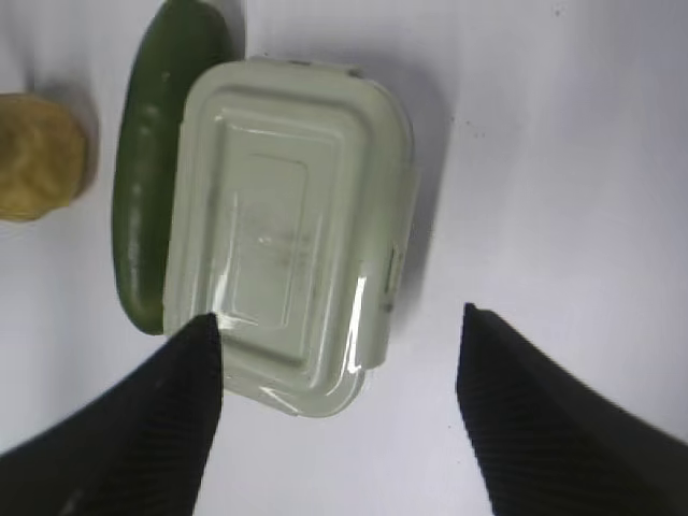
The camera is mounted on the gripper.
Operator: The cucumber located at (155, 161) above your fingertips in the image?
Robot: Yes.
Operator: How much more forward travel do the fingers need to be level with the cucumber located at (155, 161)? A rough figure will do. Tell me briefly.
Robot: Close to 6 inches.
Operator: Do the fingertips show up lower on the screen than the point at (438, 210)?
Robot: Yes.
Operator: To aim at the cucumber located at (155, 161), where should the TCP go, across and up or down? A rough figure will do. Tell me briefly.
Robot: 3 inches left and 0 inches up, then it's aligned.
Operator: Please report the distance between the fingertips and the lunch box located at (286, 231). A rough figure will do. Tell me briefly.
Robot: roughly 4 inches
